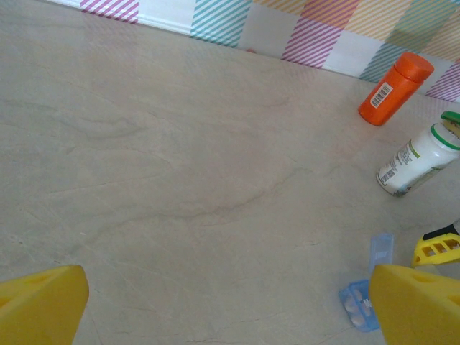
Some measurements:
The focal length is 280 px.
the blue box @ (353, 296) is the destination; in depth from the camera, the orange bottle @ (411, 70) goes closer
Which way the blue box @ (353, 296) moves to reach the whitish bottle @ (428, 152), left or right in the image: right.
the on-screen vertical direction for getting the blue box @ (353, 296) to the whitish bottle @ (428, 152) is up
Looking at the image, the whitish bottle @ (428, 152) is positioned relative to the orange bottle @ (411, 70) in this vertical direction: down.
